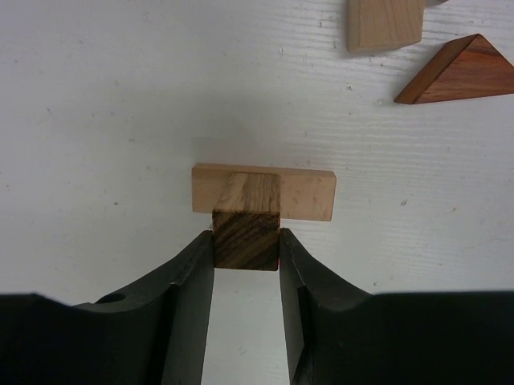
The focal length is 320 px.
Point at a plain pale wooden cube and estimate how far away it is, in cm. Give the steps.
Location: (381, 24)
Edge pixels: (348, 26), (422, 26)
Size in pixels = 422 − 348 = 74 px
Physical size ≈ 3.3 cm
Depth = focal length × physical size ÷ size in pixels = 320 × 3.3 ÷ 74 = 14.3 cm
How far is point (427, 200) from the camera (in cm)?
19.7
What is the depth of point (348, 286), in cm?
8.1
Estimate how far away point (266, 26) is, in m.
0.173
